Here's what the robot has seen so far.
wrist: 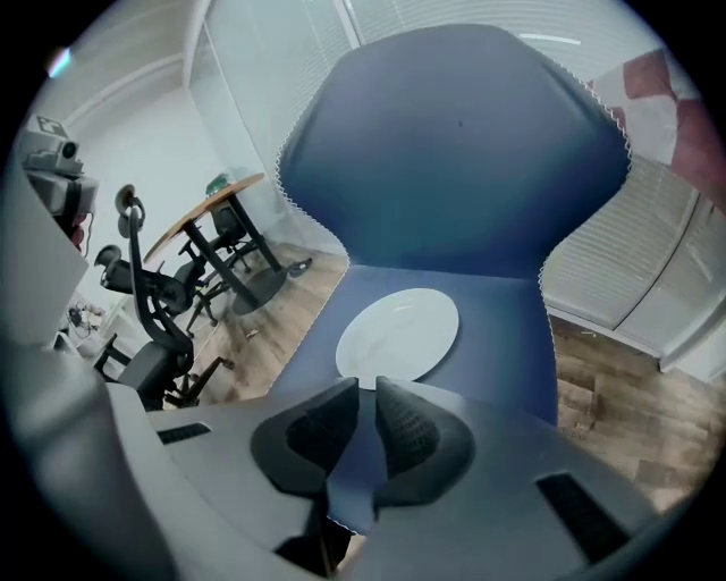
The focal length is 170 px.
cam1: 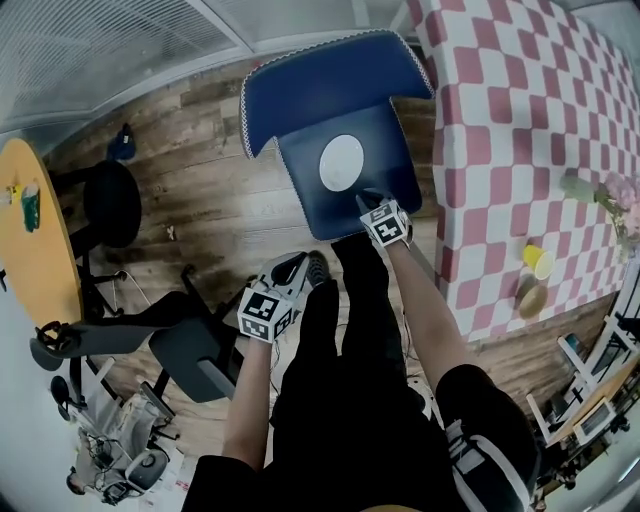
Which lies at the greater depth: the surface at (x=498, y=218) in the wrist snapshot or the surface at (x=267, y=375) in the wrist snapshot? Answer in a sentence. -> The more distant is the surface at (x=267, y=375) in the wrist snapshot.
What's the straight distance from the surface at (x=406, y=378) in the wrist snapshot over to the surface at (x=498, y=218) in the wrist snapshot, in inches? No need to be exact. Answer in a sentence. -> It's about 9 in.
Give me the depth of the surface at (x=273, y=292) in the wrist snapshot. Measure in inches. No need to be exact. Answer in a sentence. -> I'd say 49 in.
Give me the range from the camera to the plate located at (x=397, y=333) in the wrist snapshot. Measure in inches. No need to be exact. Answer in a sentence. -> I'd estimate 9 in.
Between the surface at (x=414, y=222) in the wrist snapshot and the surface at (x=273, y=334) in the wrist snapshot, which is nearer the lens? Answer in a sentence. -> The surface at (x=414, y=222) in the wrist snapshot is in front.
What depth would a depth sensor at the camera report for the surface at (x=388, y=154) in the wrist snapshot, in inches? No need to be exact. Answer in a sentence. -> That's 8 in.
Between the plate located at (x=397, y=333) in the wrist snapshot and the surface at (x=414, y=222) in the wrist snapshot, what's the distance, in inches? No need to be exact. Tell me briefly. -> Roughly 7 in in a straight line.
